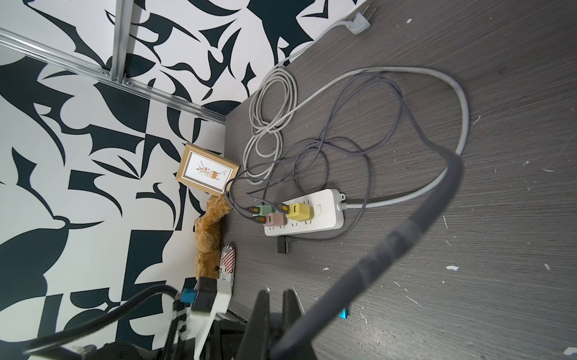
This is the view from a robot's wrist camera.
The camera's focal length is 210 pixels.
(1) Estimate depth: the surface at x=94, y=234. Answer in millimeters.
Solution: 600
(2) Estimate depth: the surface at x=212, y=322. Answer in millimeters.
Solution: 262
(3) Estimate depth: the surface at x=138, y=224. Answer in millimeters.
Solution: 681
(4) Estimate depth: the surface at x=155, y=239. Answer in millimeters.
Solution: 708
